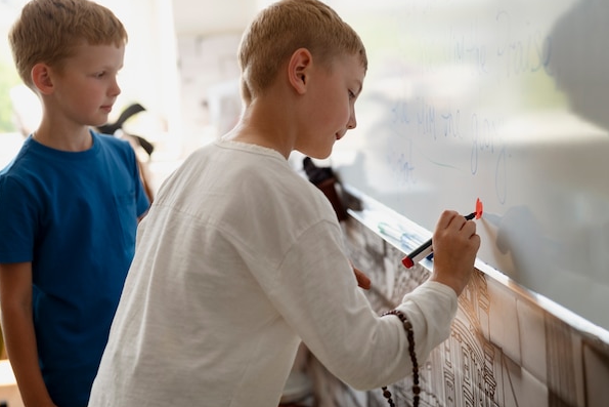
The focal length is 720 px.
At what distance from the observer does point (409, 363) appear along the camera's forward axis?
823 millimetres

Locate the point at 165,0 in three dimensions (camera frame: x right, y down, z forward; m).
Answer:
(-0.61, -0.88, 3.13)

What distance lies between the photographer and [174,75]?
130 inches

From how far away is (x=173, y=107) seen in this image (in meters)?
3.36

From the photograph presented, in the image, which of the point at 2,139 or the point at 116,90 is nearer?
the point at 116,90

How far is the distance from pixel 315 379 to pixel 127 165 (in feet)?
3.90

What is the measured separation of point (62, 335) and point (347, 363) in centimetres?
67

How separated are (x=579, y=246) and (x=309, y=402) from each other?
170cm

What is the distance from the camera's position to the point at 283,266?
776 mm

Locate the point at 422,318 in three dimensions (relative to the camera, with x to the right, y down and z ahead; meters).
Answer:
(0.14, 0.13, 0.84)

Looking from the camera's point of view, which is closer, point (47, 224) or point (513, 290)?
point (513, 290)

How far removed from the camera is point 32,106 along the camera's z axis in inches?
121

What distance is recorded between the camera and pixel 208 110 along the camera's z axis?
303cm

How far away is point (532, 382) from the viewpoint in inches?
37.8

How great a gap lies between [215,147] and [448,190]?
0.43 metres

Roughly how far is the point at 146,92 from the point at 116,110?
17 cm

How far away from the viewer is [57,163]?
1247mm

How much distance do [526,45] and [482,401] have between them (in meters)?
0.56

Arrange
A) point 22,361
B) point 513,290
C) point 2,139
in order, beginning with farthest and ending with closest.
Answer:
1. point 2,139
2. point 22,361
3. point 513,290

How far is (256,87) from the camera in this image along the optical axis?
93cm

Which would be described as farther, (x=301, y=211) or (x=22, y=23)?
(x=22, y=23)

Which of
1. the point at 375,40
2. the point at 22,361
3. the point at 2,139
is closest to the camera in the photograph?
the point at 22,361

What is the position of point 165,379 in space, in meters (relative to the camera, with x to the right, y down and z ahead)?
(-0.16, 0.20, 0.82)
